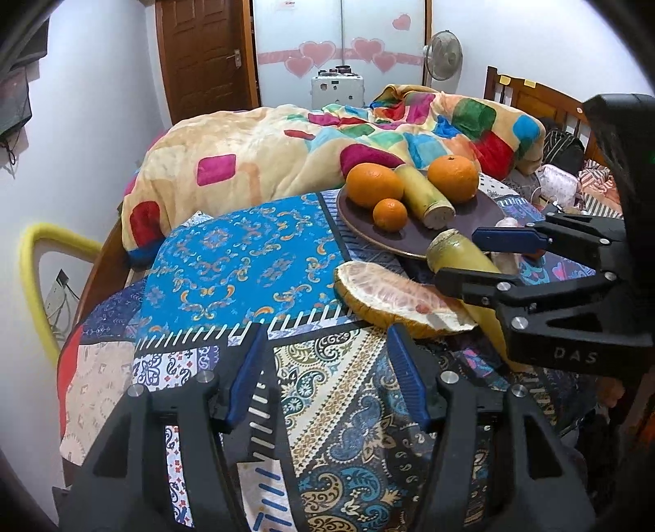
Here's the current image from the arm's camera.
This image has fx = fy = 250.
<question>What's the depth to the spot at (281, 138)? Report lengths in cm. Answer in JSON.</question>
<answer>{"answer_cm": 53.2}</answer>
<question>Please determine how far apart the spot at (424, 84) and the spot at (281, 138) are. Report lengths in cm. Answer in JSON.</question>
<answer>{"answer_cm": 184.5}</answer>
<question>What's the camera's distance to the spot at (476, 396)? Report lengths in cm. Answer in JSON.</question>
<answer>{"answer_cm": 6.1}</answer>
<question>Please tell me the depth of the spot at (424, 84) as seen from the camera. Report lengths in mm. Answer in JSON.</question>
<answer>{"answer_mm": 1590}</answer>
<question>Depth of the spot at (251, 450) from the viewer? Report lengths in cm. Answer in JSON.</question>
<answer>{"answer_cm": 11.0}</answer>
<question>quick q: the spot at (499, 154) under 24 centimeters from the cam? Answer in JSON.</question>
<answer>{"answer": false}</answer>
